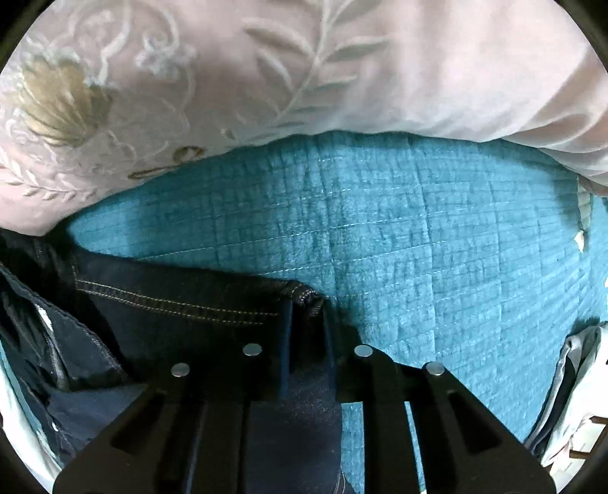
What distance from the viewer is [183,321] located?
0.388ft

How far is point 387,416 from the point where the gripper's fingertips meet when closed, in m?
0.083

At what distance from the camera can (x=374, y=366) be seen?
2.79 inches

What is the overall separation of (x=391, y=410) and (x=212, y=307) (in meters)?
0.103

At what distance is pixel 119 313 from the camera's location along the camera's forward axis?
116 millimetres

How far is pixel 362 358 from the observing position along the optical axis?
0.076 m

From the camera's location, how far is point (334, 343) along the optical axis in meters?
0.088

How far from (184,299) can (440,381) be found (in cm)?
13.1

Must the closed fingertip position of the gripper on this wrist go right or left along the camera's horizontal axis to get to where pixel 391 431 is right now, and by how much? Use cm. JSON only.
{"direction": "right", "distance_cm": 2.1}

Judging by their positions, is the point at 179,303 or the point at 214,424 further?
the point at 179,303

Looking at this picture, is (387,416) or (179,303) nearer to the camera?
(387,416)

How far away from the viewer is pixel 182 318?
118 millimetres

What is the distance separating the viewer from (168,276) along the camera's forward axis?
122 millimetres

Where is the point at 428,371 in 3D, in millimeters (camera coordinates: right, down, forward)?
(44, 44, 67)

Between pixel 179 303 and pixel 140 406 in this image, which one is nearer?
pixel 140 406

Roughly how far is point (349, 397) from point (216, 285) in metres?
0.090

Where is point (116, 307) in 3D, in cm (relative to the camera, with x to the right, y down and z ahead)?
(-12.5, 4.0, 11.6)

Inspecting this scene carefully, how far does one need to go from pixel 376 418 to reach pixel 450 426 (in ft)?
0.078

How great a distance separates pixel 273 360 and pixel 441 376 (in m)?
0.061

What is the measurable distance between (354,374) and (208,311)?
86mm

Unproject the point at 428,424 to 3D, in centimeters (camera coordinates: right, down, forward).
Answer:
(3.8, 5.4, 5.0)

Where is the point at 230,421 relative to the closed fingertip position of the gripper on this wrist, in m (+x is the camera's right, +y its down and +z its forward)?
(-0.021, 0.011, -0.080)

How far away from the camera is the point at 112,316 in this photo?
0.115 meters

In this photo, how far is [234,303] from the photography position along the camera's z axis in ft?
0.397
